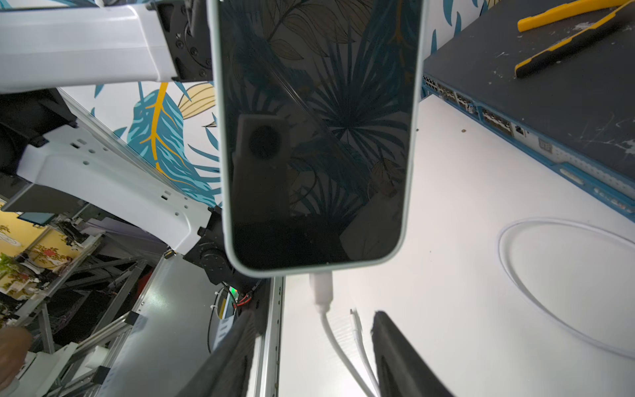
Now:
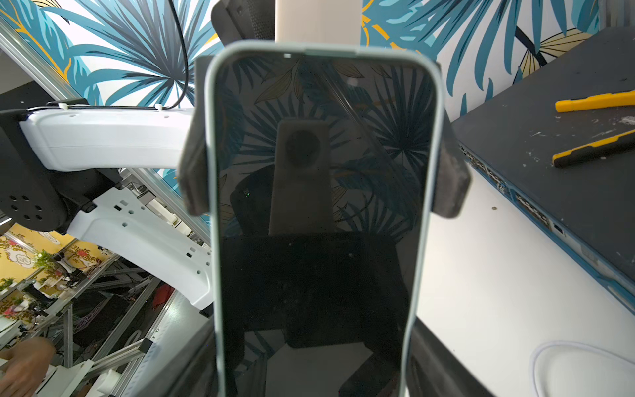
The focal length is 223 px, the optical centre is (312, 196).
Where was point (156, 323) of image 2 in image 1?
[141, 297]
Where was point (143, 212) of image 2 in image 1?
[106, 153]
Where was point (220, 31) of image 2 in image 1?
out of view
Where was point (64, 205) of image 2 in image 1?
[8, 139]
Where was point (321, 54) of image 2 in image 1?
moved
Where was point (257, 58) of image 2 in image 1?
moved
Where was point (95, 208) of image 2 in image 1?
[47, 143]
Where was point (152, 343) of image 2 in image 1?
[138, 315]
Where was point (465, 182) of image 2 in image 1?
moved
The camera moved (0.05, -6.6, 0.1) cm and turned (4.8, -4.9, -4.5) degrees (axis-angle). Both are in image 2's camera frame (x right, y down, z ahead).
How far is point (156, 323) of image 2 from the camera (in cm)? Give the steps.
Same point in image 1: (141, 297)
Lens distortion: small, but non-square pixels can throw off triangulation
Depth by eye ≈ 72.5 cm
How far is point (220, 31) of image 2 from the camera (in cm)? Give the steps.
Same point in image 1: out of view, so can't triangulate
Depth by eye ≈ 18.0 cm
